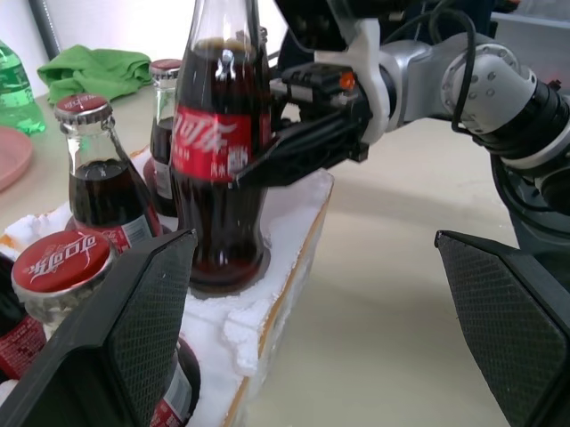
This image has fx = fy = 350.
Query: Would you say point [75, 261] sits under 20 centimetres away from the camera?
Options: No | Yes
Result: Yes
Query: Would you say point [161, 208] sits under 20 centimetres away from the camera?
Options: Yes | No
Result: No
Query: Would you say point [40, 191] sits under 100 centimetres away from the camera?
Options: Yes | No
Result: Yes
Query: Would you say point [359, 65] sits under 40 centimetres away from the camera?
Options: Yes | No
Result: Yes
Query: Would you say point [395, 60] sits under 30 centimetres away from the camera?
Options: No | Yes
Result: Yes
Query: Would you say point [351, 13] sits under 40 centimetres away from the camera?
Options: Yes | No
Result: Yes
